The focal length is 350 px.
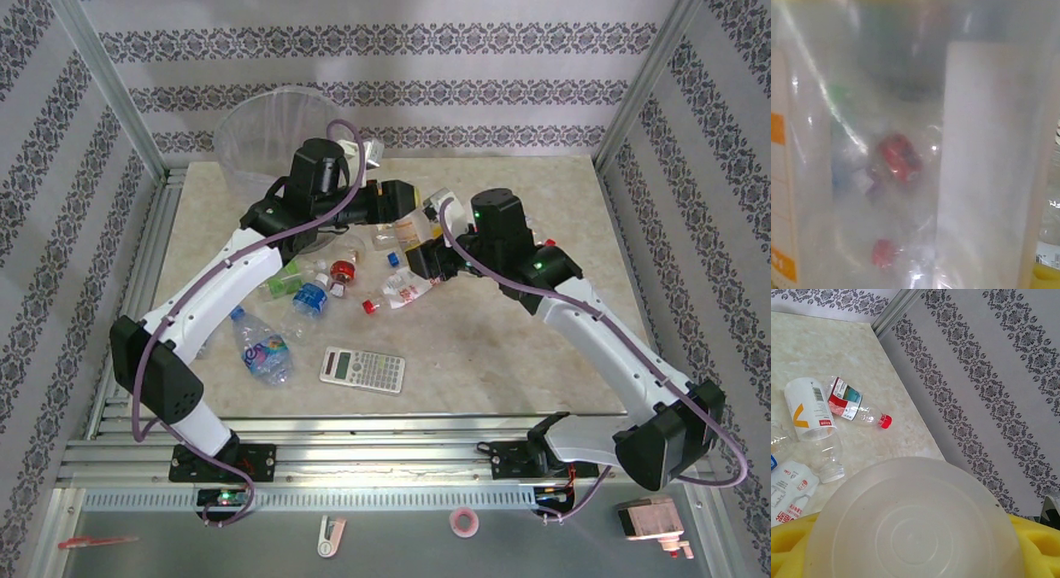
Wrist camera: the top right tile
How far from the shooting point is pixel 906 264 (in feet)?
0.210

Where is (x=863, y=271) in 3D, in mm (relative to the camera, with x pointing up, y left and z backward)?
(-23, 9, -63)

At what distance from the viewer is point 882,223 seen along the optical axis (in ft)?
0.211

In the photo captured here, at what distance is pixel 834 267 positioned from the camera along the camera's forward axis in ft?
0.201

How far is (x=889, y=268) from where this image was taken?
0.064 metres

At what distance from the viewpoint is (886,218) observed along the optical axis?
2.53 inches

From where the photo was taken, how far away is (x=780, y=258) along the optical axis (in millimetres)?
59

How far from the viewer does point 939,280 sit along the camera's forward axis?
0.065 meters

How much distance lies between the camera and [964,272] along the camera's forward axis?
0.215 feet

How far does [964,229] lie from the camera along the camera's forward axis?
6.6cm

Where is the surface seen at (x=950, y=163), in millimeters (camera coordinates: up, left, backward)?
(-4, -6, -65)
